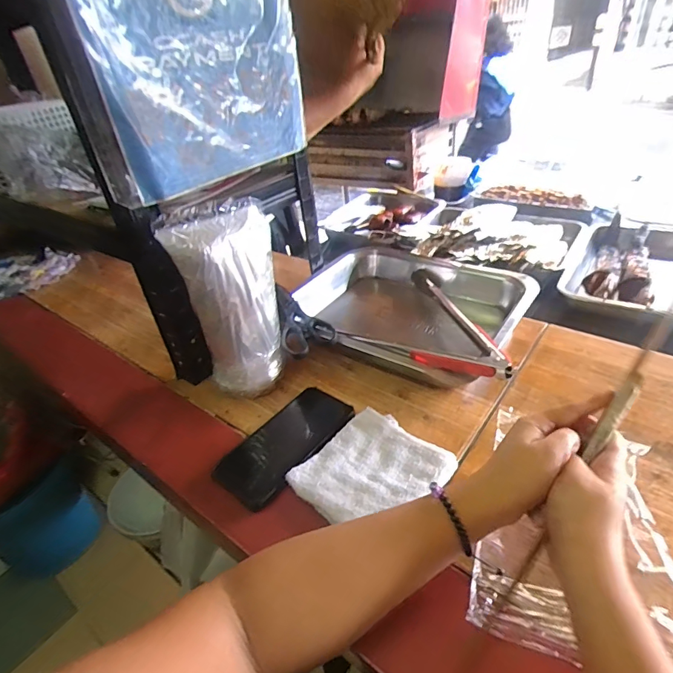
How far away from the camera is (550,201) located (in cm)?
116.4

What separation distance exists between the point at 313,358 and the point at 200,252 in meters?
0.228

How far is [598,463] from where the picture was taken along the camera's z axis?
0.326 metres

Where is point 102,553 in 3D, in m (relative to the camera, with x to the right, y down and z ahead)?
(-0.794, 0.737, 1.443)

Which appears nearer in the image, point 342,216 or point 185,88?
point 185,88

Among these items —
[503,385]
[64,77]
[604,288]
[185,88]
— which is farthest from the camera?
[604,288]

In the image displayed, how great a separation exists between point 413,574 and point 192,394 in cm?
39.3

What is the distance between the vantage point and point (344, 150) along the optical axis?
5.815 feet

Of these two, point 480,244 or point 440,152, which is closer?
point 480,244

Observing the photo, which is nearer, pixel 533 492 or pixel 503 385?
pixel 533 492

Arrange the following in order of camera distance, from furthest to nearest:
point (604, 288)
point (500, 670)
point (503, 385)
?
1. point (604, 288)
2. point (503, 385)
3. point (500, 670)

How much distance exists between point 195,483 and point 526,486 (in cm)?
32.5

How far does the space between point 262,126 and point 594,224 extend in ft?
3.027

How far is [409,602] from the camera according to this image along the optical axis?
0.345m

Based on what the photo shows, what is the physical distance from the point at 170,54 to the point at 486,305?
54.5 centimetres

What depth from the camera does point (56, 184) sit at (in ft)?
2.031

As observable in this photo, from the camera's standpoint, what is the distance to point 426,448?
44.9 centimetres

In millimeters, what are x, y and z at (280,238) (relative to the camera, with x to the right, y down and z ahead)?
(-172, -300, 1303)

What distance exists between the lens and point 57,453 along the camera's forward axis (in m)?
1.282

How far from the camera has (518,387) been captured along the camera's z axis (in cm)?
53.3

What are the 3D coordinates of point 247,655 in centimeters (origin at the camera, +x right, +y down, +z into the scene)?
(-6.0, 21.5, 28.6)

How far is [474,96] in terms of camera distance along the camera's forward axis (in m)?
1.811

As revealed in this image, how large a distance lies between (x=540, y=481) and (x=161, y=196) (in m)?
0.471
